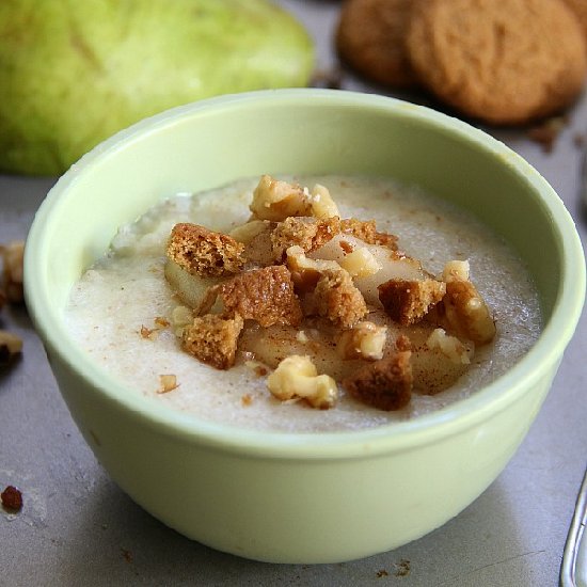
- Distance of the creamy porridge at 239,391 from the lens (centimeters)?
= 26.6
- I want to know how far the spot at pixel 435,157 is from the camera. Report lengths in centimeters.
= 31.8
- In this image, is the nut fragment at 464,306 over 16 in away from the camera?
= No.
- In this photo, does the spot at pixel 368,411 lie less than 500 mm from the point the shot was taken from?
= Yes.
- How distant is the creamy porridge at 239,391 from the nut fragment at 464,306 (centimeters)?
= 4.7
